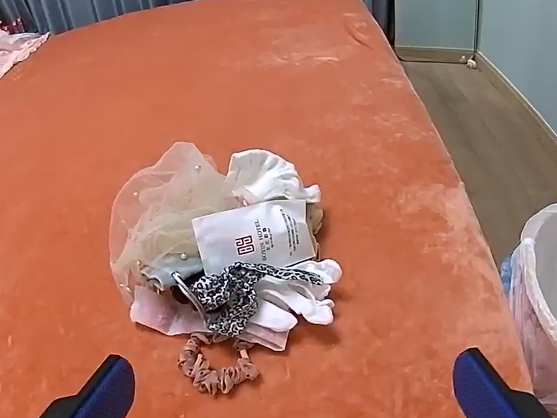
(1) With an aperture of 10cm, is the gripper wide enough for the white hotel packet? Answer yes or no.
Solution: yes
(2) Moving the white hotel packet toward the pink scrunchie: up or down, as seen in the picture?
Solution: down
